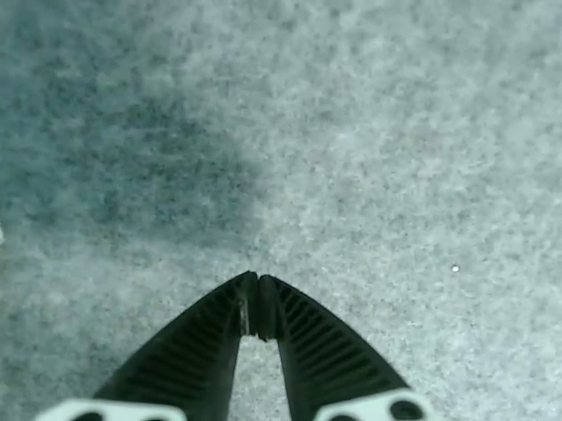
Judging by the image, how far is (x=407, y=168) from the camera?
0.429 ft

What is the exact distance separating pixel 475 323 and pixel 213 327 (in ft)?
0.330

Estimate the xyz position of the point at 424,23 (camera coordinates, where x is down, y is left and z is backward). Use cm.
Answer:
(-5.6, -4.0, -11.9)

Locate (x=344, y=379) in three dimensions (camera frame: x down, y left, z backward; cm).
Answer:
(3.6, -1.1, -8.5)

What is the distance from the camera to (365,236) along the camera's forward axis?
13.7cm

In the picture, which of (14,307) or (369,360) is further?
(14,307)

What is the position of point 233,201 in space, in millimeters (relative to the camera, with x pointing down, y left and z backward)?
(-3, 19, -131)

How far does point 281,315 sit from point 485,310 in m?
0.085

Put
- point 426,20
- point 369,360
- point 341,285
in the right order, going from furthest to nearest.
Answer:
1. point 341,285
2. point 426,20
3. point 369,360

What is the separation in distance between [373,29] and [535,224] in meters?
0.087

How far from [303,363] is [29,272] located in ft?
0.334

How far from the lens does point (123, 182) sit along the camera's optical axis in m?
0.127

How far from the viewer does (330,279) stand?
0.460 ft

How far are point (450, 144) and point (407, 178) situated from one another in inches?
0.67

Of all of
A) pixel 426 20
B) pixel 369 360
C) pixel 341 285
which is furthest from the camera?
pixel 341 285

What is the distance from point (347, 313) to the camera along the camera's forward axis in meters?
0.144

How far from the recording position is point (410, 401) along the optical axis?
0.246 feet

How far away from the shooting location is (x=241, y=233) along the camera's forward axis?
0.134m

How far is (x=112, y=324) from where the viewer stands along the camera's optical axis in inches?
5.49

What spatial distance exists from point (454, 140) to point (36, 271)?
145mm

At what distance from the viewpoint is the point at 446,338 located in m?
0.149

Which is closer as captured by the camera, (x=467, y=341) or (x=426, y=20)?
(x=426, y=20)

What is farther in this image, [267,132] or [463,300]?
[463,300]
